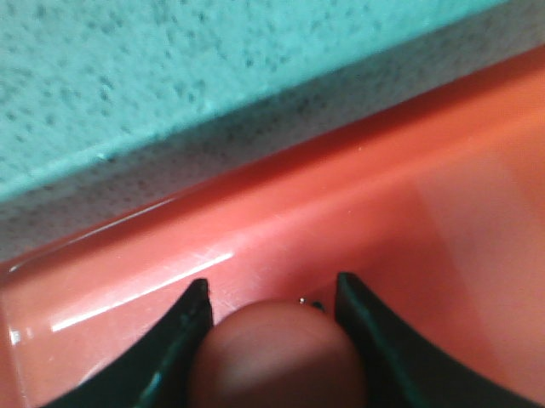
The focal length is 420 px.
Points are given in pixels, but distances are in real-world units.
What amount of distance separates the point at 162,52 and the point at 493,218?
5.56 inches

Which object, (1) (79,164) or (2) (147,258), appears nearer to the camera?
(1) (79,164)

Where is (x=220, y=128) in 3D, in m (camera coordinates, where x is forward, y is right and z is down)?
(0.106, -0.014, -0.017)

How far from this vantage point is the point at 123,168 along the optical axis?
106 millimetres

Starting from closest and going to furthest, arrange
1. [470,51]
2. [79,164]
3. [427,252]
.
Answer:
1. [79,164]
2. [470,51]
3. [427,252]

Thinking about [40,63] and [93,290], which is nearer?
[40,63]

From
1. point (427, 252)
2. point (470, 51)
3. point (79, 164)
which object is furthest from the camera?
point (427, 252)

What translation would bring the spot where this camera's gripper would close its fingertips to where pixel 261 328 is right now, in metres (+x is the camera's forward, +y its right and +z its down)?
(-0.028, -0.004, -0.003)

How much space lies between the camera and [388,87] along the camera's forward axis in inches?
4.84

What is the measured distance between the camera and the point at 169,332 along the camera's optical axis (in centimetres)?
8.5

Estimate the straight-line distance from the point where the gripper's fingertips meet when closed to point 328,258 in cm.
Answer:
5.5

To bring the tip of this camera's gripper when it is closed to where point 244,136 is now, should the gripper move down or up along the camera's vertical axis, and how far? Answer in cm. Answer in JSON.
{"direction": "up", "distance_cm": 4.8}

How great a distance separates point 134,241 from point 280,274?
6.3 cm

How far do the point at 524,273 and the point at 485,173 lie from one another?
4.2 centimetres

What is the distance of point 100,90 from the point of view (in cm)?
9.4

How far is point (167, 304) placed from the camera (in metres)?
0.168

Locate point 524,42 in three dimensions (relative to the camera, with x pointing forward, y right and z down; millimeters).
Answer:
(131, 78, -48)

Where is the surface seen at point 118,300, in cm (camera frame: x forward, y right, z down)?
(16.9, -6.3, 4.3)

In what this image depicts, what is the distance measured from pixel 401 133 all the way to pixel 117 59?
12.4cm

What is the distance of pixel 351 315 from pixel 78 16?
9.4 cm

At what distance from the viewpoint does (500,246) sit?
0.166 meters

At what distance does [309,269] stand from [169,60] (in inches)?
4.01

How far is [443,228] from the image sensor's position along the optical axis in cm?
16.9

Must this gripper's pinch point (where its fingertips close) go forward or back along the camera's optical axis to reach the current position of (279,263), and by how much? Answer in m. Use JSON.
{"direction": "forward", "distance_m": 0.052}

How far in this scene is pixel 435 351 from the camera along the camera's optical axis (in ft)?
0.249

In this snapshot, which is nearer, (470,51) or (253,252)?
(470,51)

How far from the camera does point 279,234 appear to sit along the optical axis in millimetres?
172
